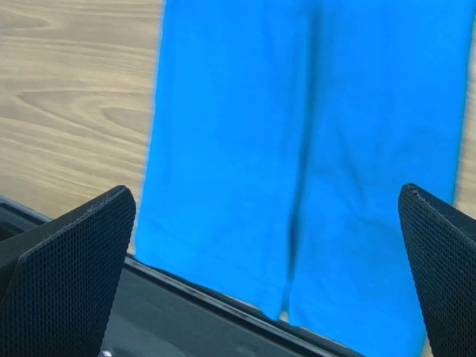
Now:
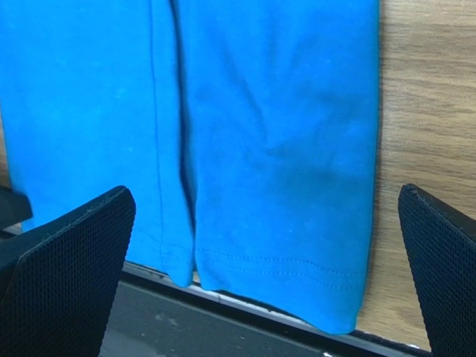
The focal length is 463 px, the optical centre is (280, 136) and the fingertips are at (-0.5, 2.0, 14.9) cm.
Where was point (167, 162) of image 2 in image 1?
[280, 220]
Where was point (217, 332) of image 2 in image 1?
out of view
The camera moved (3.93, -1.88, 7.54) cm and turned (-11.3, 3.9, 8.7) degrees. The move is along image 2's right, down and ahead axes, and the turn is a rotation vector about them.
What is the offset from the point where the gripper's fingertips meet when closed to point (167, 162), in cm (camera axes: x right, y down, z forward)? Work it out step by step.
Same point in image 1: (280, 220)
Lens distortion: small
Corrected for the turn = (280, 220) rotated by (11.3, -3.9, -8.7) degrees = (254, 130)
Parallax in x = 254 − 167 = 87 px
Pixels from centre = 254 − 280 = -26 px
Depth = (focal length × move right − pixels from centre × move ahead) ÷ parallax = (463 × 3.93 − (-26) × 7.54) ÷ 87 = (1819.59 − (-196.04)) ÷ 87 = 2015.63 ÷ 87 = 23.2 cm
Right of the camera = (x − centre x) × depth ÷ focal length = (167 − 280) × 23.2 ÷ 463 = -5.7 cm
Down from the camera = (y − centre y) × depth ÷ focal length = (162 − 136) × 23.2 ÷ 463 = 1.3 cm
From the fingertips = (right, down, depth) − fingertips = (-5.7, 1.3, 23.2) − (-0.5, 2.0, 14.9) = (-5.2, -0.7, 8.3) cm
Between the fingers? no
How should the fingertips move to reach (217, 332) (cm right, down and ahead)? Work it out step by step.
Same point in image 1: out of view, so can't triangulate
Estimated depth ≈ 25.8 cm
Right of the camera = (x − centre x) × depth ÷ focal length = (217 − 280) × 25.8 ÷ 463 = -3.5 cm
Down from the camera = (y − centre y) × depth ÷ focal length = (332 − 136) × 25.8 ÷ 463 = 10.9 cm
From the fingertips = (right, down, depth) − fingertips = (-3.5, 10.9, 25.8) − (-0.5, 2.0, 14.9) = (-3.0, 8.9, 10.9) cm
Between the fingers? no
